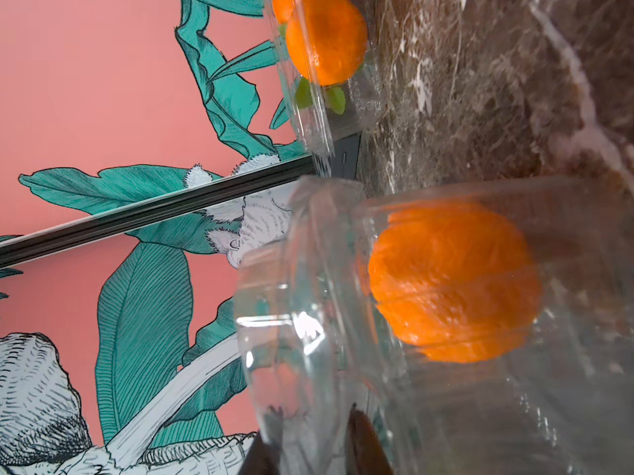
Relative to the jaws, the side-to-side position of the orange located at (333, 21) is 1.4 cm right.
Relative to the jaws, the side-to-side position of the container located at (330, 107) is 1.3 cm right.
To be level with the orange located at (333, 21), the gripper must still advance 22.4 cm.
